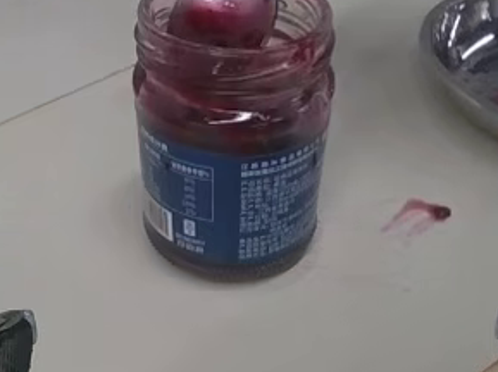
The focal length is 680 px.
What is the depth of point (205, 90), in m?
0.171
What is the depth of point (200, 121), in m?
0.176
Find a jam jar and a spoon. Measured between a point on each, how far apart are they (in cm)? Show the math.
Jam jar: at (231, 119), depth ≈ 17.5 cm
Spoon: at (228, 7), depth ≈ 17.3 cm
Offset in the image plane ≈ 2.8 cm
Depth offset = 17.5 − 17.3 = 0.2 cm
Distance = √(offset in the image plane² + depth offset²) = √(2.8² + 0.2²) = 2.8 cm
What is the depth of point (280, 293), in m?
0.215
